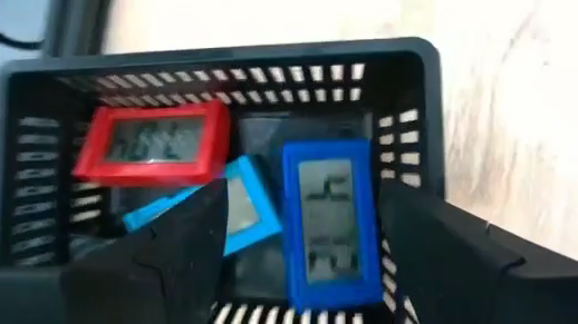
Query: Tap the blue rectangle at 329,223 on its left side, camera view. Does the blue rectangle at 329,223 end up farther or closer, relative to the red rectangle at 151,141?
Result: farther
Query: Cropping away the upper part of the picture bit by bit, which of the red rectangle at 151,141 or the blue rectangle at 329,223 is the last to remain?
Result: the blue rectangle
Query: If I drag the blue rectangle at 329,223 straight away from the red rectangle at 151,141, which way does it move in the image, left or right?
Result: right
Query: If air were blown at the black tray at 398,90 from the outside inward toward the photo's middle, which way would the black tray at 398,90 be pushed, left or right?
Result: left
